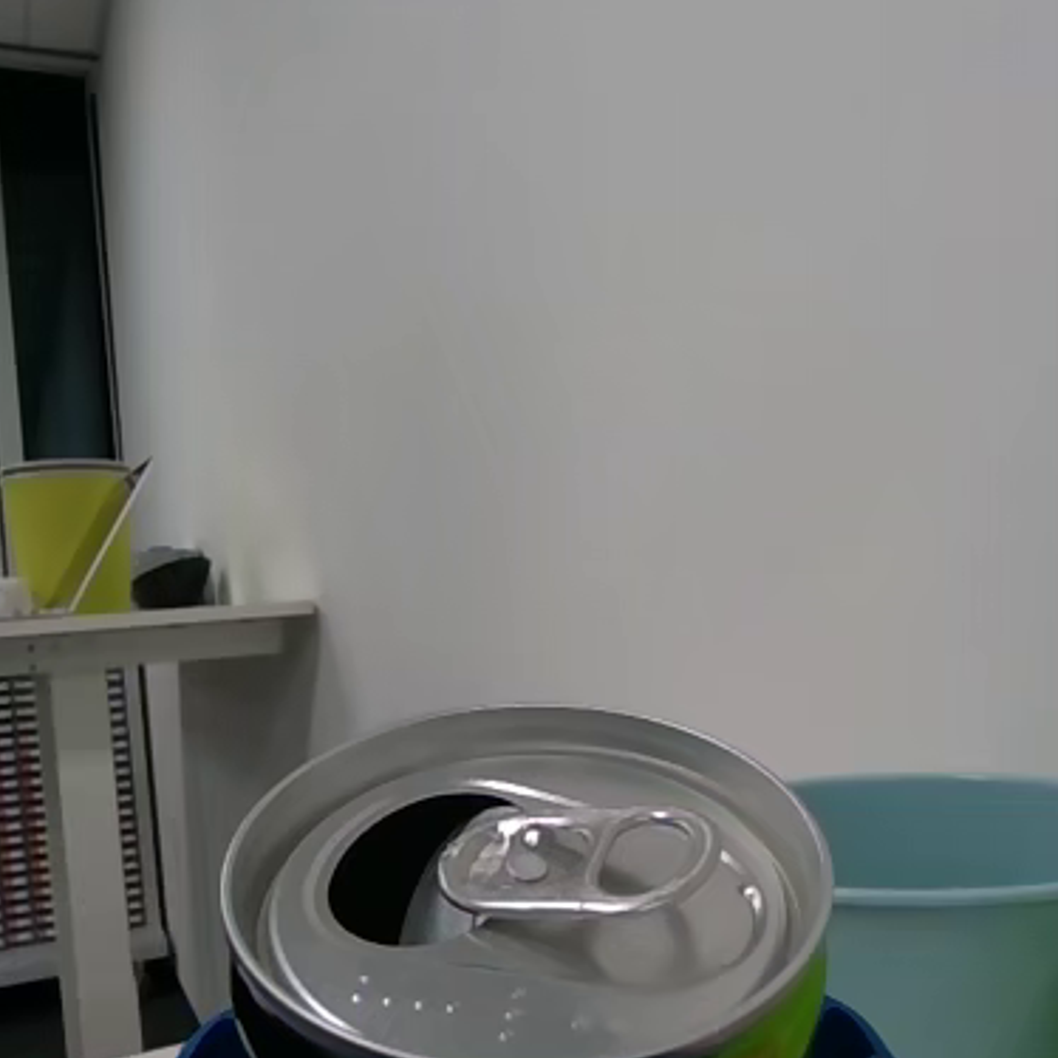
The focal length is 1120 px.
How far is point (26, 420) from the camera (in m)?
3.357
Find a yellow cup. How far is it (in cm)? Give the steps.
Position in the image: (55, 527)
Opposite edges: (9, 537), (128, 537)
Size in pixels = 128 - 9 = 119 px
Real size ≈ 17.3 cm
Depth = focal length · real size / size in pixels = 1120 · 17.3 / 119 = 162.8 cm
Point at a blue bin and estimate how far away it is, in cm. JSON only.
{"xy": [988, 940], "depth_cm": 26.4}
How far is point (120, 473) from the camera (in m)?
1.763
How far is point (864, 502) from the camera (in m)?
0.562
